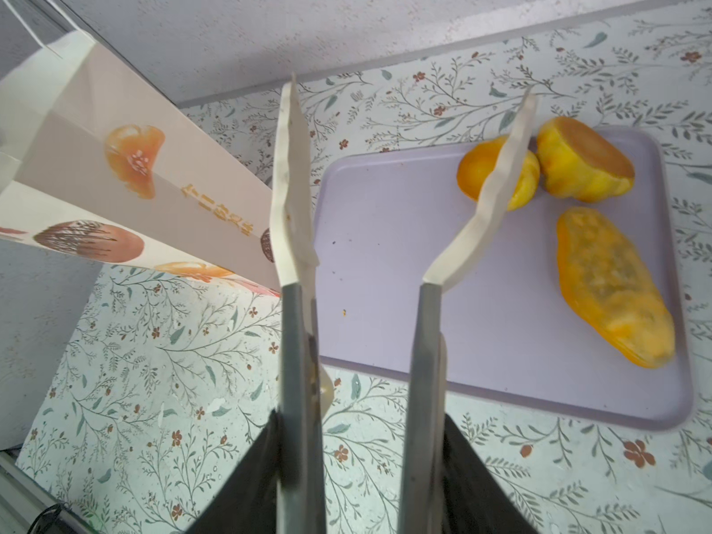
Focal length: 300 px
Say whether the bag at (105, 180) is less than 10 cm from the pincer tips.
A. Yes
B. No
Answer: B
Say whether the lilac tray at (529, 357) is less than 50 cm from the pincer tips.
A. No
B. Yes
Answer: B
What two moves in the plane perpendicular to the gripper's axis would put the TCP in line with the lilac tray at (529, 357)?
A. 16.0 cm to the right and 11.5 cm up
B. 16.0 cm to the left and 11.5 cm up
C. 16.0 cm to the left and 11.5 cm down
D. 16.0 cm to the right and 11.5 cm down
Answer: D
